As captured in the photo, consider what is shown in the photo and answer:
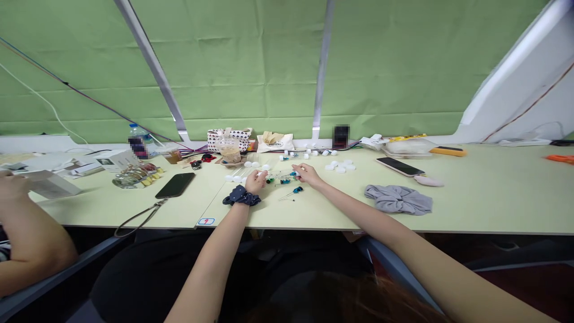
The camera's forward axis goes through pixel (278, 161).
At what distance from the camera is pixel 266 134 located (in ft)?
2.46

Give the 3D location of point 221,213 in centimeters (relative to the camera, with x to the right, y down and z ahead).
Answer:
(-16.2, 19.3, 40.2)

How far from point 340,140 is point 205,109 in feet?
2.44

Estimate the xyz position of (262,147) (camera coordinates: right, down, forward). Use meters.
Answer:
(-0.093, -0.110, 0.779)

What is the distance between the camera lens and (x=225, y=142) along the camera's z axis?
22.36 inches

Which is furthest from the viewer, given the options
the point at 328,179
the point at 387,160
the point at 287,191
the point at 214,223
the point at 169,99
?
the point at 169,99

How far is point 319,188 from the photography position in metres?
0.39

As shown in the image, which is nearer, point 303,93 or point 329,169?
point 329,169

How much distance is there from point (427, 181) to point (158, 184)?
1.00 meters

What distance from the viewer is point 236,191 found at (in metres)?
0.39

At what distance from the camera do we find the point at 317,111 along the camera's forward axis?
73.4 cm

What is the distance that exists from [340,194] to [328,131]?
0.53 meters

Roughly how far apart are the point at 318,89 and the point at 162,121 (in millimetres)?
819

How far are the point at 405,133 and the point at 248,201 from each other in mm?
950

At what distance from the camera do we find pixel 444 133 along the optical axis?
0.77 metres

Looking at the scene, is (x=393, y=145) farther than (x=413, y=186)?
Yes

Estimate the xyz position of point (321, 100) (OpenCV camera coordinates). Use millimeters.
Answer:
(209, -406, 710)

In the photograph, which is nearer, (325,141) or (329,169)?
(329,169)

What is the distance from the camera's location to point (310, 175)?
42.5 centimetres

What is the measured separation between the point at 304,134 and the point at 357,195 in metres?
0.48

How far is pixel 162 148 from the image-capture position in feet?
2.23

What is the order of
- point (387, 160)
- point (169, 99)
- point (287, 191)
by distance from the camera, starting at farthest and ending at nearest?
point (169, 99) > point (387, 160) > point (287, 191)

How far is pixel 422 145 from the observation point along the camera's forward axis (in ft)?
2.10
